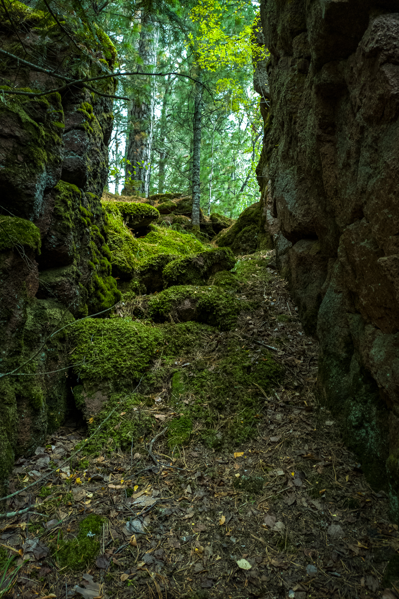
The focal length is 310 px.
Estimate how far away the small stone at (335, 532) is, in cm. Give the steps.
Opposite edges: (327, 532), (344, 532)
Real size ≈ 12.4 cm
Size in pixels = 344 - 327 = 17 px
Depth = focal length * real size / size in pixels = 310 * 12.4 / 17 = 226.1 cm
